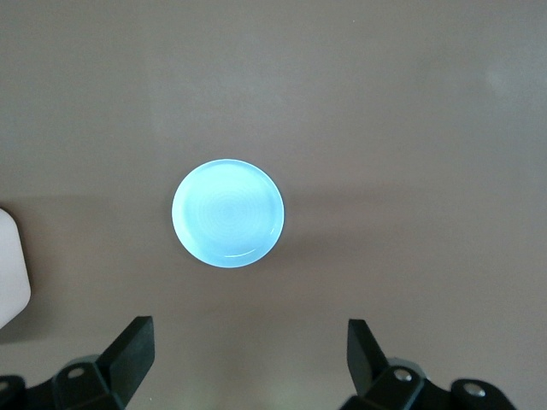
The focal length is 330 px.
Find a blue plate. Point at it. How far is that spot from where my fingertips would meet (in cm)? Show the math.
Where the fingertips would meet: at (253, 326), depth ≈ 16.4 cm
Blue plate: at (228, 213), depth ≈ 56.3 cm
Forward = object depth - fingertip depth = 56.3 - 16.4 = 39.9 cm
Right of the fingertips ≈ -6.9 cm
Down from the fingertips ≈ -4.8 cm
Distance = √(forward² + right² + down²) = √(39.9² + (-6.9)² + (-4.8)²) = 40.8 cm
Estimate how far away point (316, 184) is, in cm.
56.3
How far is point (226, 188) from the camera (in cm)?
55.4
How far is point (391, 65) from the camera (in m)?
0.53
